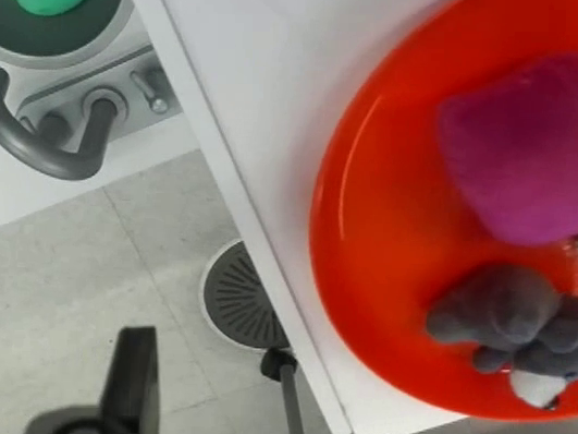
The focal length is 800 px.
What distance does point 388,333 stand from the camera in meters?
0.315

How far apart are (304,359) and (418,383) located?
0.047m

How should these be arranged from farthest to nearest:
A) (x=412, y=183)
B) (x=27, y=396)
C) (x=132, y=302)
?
1. (x=27, y=396)
2. (x=132, y=302)
3. (x=412, y=183)

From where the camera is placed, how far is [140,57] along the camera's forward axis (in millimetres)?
631

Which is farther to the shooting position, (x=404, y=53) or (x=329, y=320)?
(x=329, y=320)

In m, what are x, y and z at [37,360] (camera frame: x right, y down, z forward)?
(-0.437, 0.249, 1.348)

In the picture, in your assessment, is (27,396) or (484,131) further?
(27,396)

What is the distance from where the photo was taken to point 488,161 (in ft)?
0.807

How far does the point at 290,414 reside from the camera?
1.206 m

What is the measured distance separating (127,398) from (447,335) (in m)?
0.202

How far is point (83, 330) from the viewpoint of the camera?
131.9 cm

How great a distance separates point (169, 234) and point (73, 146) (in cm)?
58.6

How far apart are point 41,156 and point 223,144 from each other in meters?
0.261

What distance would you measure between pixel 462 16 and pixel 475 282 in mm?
102

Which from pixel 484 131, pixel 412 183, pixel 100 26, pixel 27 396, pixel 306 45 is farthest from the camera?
pixel 27 396

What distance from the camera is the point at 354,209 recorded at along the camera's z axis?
29.4 centimetres

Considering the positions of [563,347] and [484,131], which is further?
[563,347]

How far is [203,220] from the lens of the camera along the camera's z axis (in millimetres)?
1216

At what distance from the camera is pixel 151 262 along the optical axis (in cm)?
125.2

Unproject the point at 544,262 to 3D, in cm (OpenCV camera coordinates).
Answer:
(9.8, 1.8, 31.4)

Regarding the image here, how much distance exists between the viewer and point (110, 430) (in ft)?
0.371

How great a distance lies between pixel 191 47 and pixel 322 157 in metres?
0.061

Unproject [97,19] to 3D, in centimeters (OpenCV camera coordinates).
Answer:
(-15.2, -15.6, 63.3)
